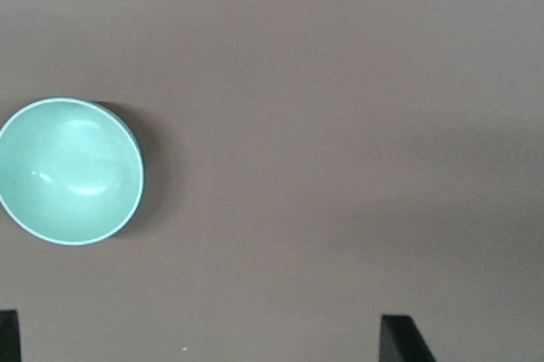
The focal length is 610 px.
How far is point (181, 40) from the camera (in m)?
0.556
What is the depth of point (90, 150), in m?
0.579
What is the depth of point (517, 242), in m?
0.580
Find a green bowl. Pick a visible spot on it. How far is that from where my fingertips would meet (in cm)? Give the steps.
Where the fingertips would meet: at (205, 328), depth ≈ 16.4 cm
Green bowl: at (68, 165), depth ≈ 58.2 cm
Forward = object depth − fingertip depth = 58.2 − 16.4 = 41.8 cm
Right of the fingertips ≈ -15.8 cm
Down from the fingertips ≈ -0.3 cm
Straight-line distance = √(forward² + right² + down²) = √(41.8² + (-15.8)² + (-0.3)²) = 44.7 cm
